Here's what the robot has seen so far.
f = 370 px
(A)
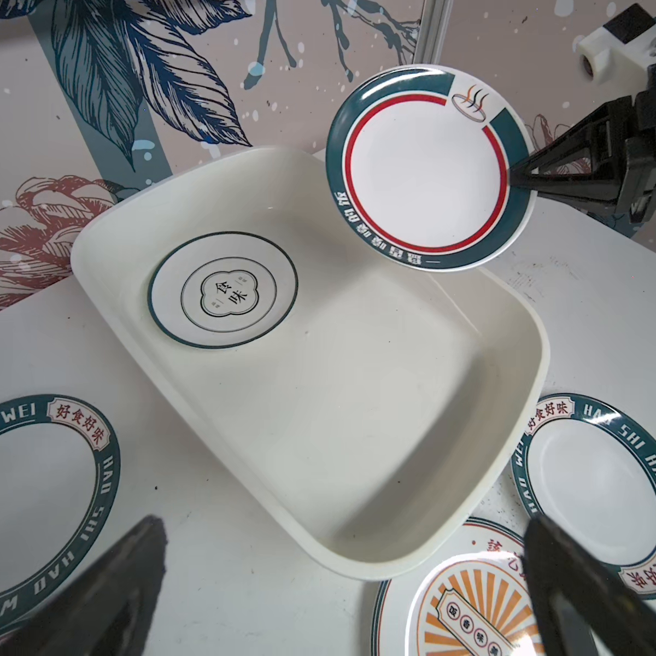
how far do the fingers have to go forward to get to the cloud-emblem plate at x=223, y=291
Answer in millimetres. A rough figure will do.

about 374 millimetres

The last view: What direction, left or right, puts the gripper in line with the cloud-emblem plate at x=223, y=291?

left

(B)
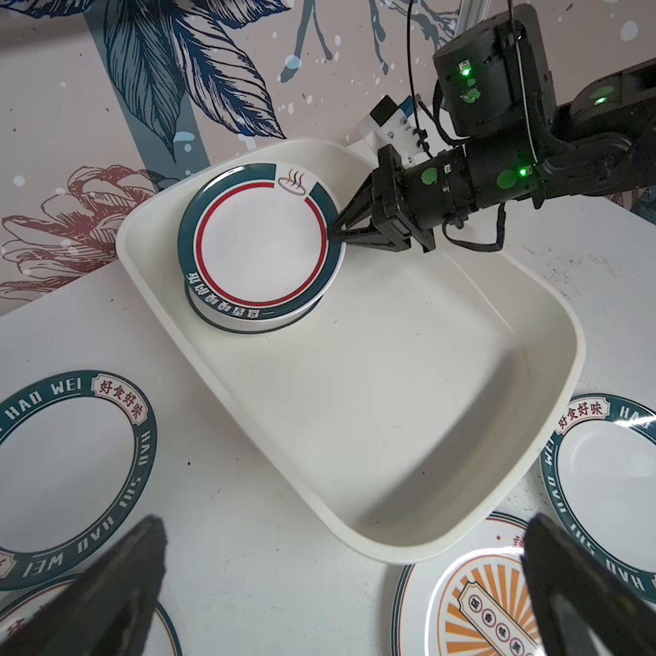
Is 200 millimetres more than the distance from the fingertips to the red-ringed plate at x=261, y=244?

no

